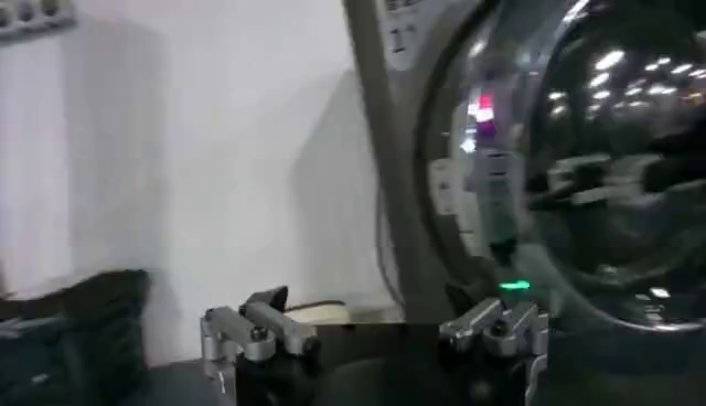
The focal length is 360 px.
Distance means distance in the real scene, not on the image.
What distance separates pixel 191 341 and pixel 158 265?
33.8cm

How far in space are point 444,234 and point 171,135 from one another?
3.888ft

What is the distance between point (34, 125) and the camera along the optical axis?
1.41m

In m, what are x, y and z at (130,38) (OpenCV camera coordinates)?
(-0.810, -0.609, 1.329)

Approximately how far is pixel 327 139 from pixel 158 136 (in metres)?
0.65

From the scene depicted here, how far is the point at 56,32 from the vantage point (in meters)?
1.35

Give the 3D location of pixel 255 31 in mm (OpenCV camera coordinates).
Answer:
(-339, -611, 1288)

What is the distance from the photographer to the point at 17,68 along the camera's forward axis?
1381 millimetres

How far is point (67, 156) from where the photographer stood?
1411 millimetres

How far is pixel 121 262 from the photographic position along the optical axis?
57.11 inches

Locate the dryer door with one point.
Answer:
(574, 167)

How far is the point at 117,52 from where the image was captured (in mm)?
1341

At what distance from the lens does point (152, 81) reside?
1344 millimetres

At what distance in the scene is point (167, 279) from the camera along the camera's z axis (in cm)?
144.5

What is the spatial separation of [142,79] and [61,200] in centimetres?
59.3
